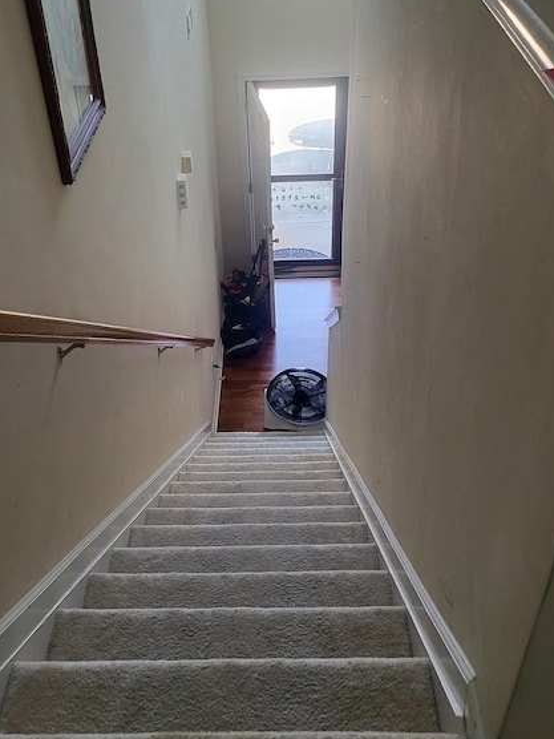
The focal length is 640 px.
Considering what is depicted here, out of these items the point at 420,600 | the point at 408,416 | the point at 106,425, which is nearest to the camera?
the point at 420,600

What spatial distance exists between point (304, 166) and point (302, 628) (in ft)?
20.7

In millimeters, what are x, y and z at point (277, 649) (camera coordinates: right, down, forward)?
(-3, 612, 1438)

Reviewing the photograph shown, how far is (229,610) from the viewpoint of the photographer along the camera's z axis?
1.53m

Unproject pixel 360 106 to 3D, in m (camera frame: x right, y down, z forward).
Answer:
(0.34, -1.09, 2.63)

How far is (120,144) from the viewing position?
2336 mm

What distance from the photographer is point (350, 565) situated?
1.92 m

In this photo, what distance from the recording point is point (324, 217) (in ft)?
24.3

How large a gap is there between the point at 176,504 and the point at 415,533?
141 cm

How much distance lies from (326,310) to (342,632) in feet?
18.6

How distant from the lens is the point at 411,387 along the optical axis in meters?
1.71

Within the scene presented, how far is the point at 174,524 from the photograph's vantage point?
2422mm

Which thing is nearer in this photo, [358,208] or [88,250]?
[88,250]

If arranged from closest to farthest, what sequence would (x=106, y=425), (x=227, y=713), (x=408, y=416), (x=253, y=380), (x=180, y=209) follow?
1. (x=227, y=713)
2. (x=408, y=416)
3. (x=106, y=425)
4. (x=180, y=209)
5. (x=253, y=380)

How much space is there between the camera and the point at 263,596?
1.68 metres

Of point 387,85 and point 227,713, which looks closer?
point 227,713

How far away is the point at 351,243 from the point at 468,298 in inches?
79.4

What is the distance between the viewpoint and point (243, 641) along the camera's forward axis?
1.46 meters

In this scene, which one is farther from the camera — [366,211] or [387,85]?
[366,211]

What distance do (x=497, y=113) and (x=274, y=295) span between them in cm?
580

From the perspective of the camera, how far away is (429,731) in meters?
1.21

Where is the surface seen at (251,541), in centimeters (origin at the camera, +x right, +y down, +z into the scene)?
(-9, 55, 210)

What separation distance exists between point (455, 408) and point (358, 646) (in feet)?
1.93
